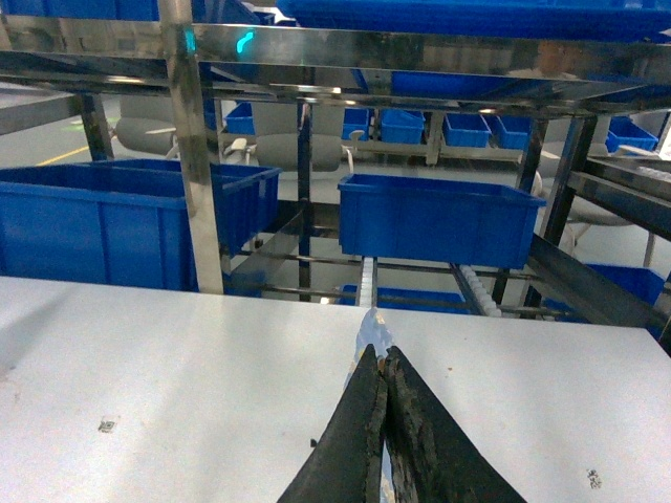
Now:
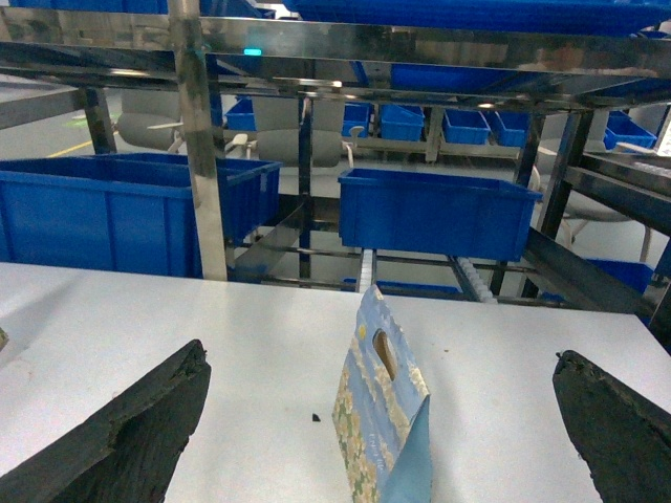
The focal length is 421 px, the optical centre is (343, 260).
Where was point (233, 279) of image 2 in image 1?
[230, 290]
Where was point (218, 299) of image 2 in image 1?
[214, 313]
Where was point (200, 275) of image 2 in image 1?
[196, 287]
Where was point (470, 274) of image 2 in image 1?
[472, 282]
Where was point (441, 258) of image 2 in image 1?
[443, 265]
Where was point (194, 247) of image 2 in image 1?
[190, 259]
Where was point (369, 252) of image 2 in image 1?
[370, 260]
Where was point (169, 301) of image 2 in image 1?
[163, 316]
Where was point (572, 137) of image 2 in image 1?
[576, 142]
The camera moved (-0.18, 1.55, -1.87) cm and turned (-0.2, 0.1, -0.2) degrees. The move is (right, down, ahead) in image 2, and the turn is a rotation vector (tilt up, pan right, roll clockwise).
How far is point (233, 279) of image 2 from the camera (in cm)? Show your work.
Match in image 1: (230, 290)
Lens distortion: small
Without the rotation = (230, 290) rotated by (0.2, -0.1, 0.2) degrees = (229, 288)
Parallax in y = 288 - 279 = 9 px, too small to triangulate
Depth ~ 64.9 cm
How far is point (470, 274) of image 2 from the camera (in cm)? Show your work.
Match in image 1: (472, 282)
Lens distortion: small
Without the rotation = (472, 282) rotated by (0.2, -0.1, 0.2) degrees = (471, 281)
Parallax in y = 281 - 274 = 7 px, too small to triangulate
Depth ~ 90.4 cm
